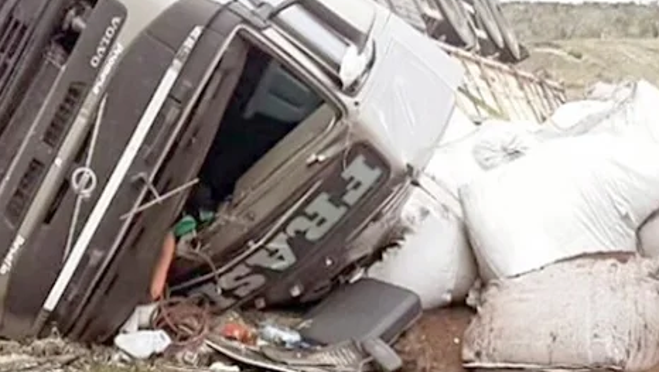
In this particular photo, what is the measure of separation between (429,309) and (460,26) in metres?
6.49

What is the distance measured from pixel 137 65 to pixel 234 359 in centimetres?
114

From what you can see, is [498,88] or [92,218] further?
[498,88]

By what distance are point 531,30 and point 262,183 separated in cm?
3123

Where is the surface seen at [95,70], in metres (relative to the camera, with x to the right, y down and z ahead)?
(-0.83, -0.41, 4.91)

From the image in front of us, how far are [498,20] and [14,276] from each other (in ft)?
30.5

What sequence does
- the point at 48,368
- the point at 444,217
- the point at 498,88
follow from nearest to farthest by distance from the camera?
the point at 48,368 → the point at 444,217 → the point at 498,88

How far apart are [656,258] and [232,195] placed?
1750 millimetres

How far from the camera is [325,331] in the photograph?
5381 millimetres

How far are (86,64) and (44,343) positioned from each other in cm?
102

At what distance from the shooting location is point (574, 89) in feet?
58.5

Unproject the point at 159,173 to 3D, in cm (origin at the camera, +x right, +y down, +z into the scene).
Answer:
(-61, -5, 491)

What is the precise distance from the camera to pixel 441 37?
1173cm

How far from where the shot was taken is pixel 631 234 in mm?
6124

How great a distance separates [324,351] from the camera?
16.9ft

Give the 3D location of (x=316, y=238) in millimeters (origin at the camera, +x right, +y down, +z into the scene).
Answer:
(-52, 203, 5352)

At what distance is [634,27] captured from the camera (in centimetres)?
3619

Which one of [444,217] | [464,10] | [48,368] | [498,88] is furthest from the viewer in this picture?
[464,10]

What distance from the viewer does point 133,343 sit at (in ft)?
16.9

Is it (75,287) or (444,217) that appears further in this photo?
(444,217)

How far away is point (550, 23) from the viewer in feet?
125

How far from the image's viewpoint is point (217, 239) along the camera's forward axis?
5363mm

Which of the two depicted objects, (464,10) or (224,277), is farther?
(464,10)
